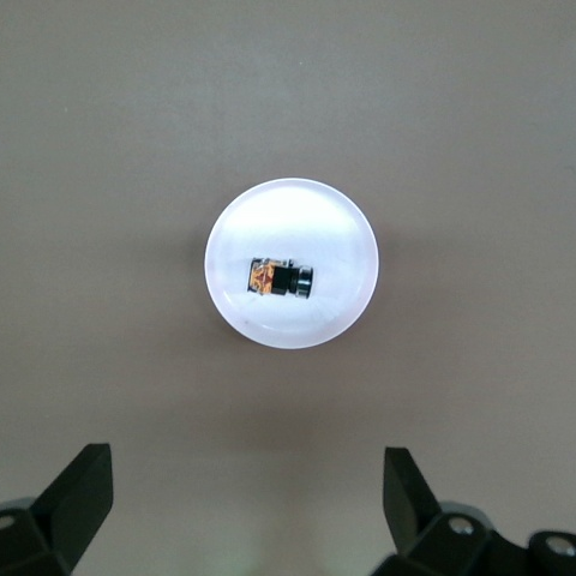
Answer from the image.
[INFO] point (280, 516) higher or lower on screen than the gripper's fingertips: lower
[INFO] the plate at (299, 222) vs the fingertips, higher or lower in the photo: higher
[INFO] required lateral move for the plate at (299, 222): right
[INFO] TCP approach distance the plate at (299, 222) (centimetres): 35
